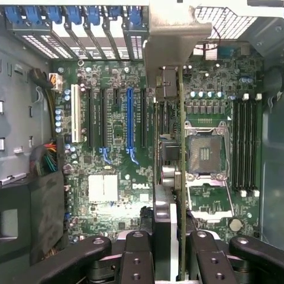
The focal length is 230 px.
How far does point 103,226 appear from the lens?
36.9 centimetres

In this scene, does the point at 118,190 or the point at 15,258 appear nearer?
the point at 15,258

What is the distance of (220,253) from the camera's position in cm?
8.6

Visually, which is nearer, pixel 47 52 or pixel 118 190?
pixel 47 52

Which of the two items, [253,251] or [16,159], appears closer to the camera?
[253,251]

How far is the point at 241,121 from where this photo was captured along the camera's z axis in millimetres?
353

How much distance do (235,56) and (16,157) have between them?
0.333m

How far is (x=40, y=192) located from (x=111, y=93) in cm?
17.3

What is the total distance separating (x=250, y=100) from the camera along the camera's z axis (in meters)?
0.346

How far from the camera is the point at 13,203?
239 mm

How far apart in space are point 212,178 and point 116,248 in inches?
10.98

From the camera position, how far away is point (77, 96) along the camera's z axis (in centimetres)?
35.1

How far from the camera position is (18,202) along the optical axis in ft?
0.796

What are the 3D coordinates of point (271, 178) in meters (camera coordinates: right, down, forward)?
(0.190, 0.053, 0.330)

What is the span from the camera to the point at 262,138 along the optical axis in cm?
35.4

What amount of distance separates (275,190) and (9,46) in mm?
381

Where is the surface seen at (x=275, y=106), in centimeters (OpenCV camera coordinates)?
(19.1, -5.1, 32.2)
